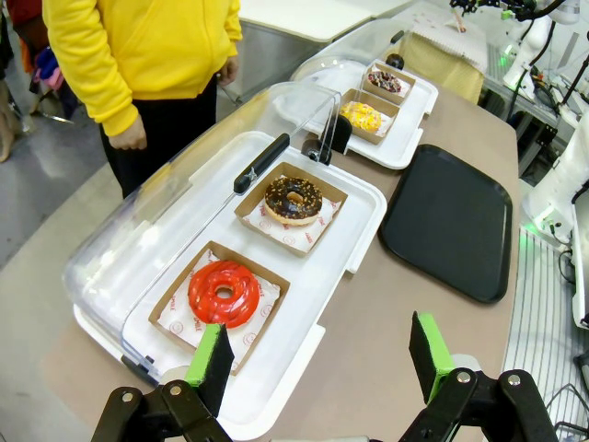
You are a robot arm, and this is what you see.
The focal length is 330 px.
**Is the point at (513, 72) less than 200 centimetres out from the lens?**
yep

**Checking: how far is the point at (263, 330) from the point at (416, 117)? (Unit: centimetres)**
65.0 centimetres or so.

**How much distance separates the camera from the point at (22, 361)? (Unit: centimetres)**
108.2 centimetres, roughly.

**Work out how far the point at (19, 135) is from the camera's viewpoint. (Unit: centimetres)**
182.5 centimetres.

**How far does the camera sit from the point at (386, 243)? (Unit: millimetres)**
Maybe 530 millimetres.

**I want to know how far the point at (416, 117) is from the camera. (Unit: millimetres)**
778 millimetres, roughly.

